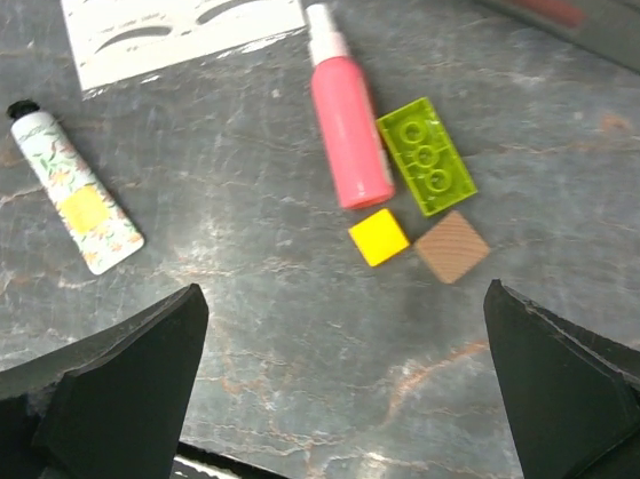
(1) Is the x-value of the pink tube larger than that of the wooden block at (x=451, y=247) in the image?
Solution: No
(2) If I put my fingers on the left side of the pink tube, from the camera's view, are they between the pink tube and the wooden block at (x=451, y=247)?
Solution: No
